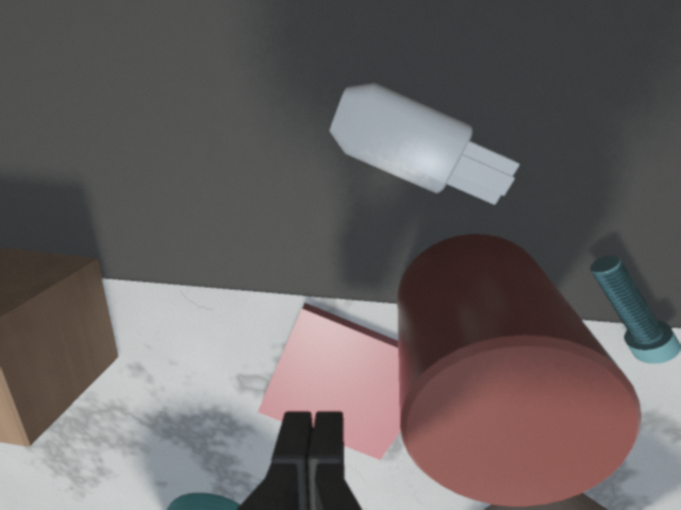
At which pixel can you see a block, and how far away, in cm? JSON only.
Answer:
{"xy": [49, 338], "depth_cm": 11.9}

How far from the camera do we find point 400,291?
4.70 inches

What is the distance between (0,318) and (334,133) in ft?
0.330

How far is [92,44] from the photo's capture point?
109 mm

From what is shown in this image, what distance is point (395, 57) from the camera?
101mm

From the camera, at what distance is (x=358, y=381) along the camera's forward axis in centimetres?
14.0

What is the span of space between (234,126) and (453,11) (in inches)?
2.58

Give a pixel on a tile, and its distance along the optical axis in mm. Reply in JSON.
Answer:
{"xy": [339, 378], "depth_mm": 141}

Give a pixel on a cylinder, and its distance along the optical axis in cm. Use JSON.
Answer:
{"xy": [505, 378], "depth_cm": 7.2}

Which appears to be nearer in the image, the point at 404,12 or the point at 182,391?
the point at 404,12

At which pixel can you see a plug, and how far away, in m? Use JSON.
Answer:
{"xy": [417, 143], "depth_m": 0.096}

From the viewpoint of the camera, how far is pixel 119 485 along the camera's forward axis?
191mm

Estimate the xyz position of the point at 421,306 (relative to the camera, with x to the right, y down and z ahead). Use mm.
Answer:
(20, 13, 95)

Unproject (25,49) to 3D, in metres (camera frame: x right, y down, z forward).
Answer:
(-0.091, -0.059, 0.112)

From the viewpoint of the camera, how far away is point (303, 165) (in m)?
0.116

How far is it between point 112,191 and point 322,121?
74mm

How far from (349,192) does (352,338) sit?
50 mm

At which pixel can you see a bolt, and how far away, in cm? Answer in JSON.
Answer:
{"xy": [635, 313], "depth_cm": 11.1}

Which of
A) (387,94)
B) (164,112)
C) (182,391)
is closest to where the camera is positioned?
(387,94)

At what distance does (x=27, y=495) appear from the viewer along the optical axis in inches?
8.05

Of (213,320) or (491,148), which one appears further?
(213,320)

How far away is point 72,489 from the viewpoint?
0.197 m
